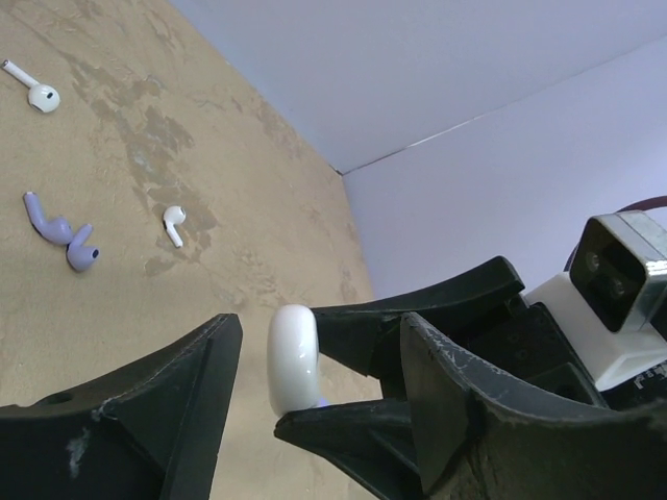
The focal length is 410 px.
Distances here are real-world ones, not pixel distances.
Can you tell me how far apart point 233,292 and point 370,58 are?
46.4cm

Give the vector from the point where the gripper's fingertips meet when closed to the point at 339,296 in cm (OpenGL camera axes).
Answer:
(0.9, -4.3, -49.2)

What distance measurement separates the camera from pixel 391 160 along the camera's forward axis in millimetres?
924

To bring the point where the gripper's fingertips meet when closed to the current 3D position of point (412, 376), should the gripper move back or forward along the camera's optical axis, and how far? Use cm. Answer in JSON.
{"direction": "back", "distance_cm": 2.4}

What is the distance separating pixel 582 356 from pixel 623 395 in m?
0.056

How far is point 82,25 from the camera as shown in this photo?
0.312m

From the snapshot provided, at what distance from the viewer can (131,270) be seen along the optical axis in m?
0.276

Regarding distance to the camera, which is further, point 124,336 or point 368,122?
point 368,122

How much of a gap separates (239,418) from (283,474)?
74 millimetres

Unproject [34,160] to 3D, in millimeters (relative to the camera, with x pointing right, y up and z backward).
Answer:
(-179, 55, -236)

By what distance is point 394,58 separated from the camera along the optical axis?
65.9 centimetres

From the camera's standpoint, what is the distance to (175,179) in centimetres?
35.4

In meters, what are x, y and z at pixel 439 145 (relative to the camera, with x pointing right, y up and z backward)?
(0.221, 0.238, -0.889)

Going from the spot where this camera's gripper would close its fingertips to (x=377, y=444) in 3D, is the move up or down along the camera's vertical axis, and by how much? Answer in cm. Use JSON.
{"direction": "down", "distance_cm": 5.5}

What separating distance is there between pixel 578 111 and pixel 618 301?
0.780 metres

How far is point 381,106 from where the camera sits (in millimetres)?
765

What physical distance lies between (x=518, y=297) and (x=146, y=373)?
0.181m

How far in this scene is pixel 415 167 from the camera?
897mm

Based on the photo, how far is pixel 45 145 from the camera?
24.6 cm

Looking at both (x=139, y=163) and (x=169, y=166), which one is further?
(x=169, y=166)

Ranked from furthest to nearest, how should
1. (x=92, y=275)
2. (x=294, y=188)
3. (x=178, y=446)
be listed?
(x=294, y=188), (x=92, y=275), (x=178, y=446)

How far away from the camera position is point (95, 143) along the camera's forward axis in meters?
0.283

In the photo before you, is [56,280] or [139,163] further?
[139,163]

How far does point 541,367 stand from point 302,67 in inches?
22.95

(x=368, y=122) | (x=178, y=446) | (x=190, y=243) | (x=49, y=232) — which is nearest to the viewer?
(x=178, y=446)

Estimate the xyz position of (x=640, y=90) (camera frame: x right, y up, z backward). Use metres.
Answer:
(0.573, 0.311, -0.762)

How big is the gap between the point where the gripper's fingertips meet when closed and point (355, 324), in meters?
0.057
